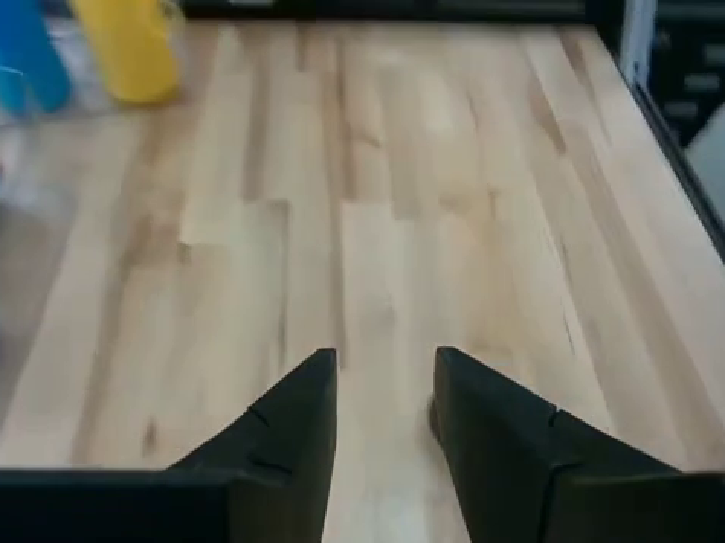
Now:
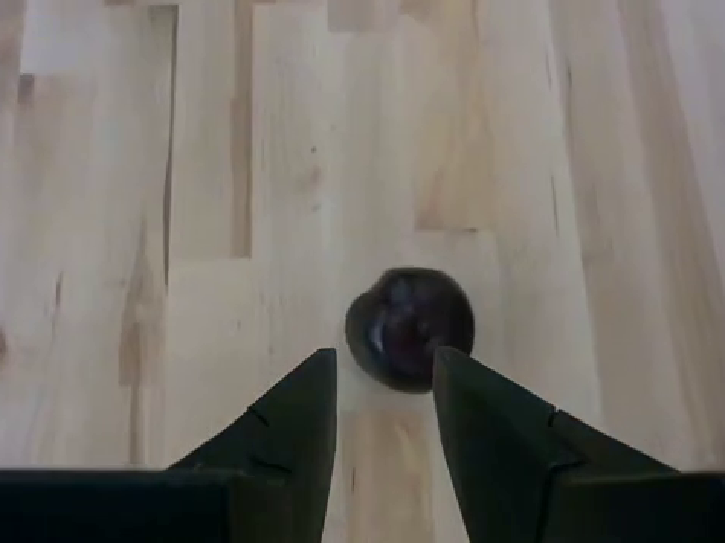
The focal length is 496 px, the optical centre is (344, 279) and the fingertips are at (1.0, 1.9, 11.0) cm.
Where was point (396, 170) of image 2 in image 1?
[449, 310]
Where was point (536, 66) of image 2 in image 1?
[541, 246]
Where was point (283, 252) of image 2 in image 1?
[370, 365]
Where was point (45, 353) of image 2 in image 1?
[187, 440]
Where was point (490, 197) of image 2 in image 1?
[520, 328]
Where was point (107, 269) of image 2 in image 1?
[237, 377]
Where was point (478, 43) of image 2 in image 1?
[498, 230]
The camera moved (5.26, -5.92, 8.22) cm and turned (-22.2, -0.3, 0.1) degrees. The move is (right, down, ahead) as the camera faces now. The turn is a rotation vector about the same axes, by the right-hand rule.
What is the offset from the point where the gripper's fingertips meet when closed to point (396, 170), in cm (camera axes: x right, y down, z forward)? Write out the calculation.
Same point in image 1: (449, 310)
Lens distortion: small
Corrected for the turn = (449, 310) rotated by (22.2, 0.3, -0.1) degrees = (457, 112)
Disparity in x = 457 - 396 = 61 px
Pixels from centre = 457 - 344 = 113 px
Depth = (focal length × move right - pixels from centre × move ahead) / disparity = (496 × 5.26 - 113 × 8.22) / 61 = (2608.96 - 928.86) / 61 = 1680.1 / 61 = 27.5 cm
Right of the camera = (x - centre x) × depth / focal length = (396 - 344) × 27.5 / 496 = 2.9 cm
Down from the camera = (y - centre y) × depth / focal length = (170 - 279) × 27.5 / 496 = -6.0 cm
From the fingertips = (right, down, depth) - fingertips = (2.9, -6.0, 27.5) - (1.0, 1.9, 11.0) = (1.9, -7.9, 16.5) cm
Is that point where the fingertips would close? no
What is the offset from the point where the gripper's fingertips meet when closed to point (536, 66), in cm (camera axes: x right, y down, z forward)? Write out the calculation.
Same point in image 1: (541, 246)
Lens distortion: small, but there's too little parallax to triangulate reliably
Estimated depth ≈ 28.8 cm
Right of the camera ≈ 11.3 cm
Down from the camera ≈ -12.5 cm
From the fingertips = (right, down, depth) - fingertips = (11.3, -12.5, 28.8) - (1.0, 1.9, 11.0) = (10.3, -14.4, 17.8) cm
Is that point where the fingertips would close? no
